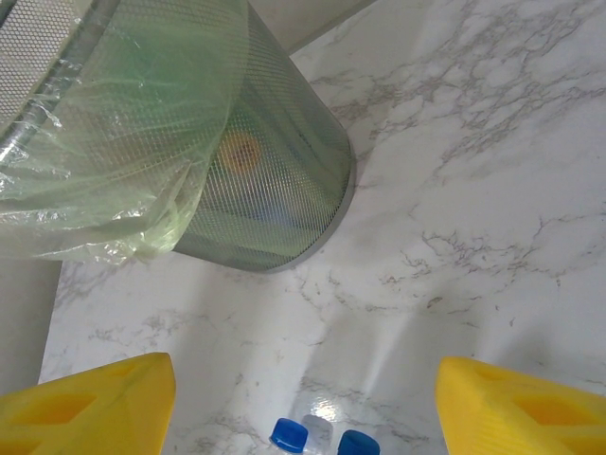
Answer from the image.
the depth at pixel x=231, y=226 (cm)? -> 30.5
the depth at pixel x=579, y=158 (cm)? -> 29.0
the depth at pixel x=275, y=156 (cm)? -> 29.4
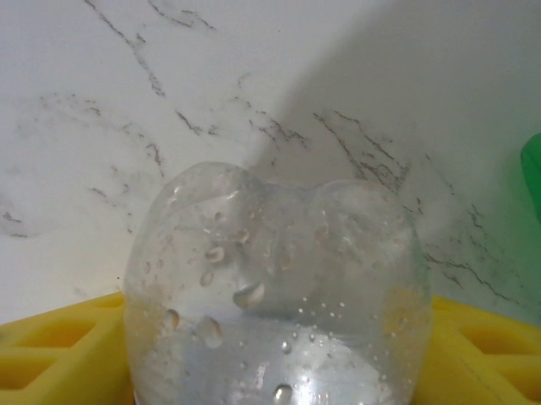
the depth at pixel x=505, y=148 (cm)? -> 11.9
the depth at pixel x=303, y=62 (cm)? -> 10.5
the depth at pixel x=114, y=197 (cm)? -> 9.7
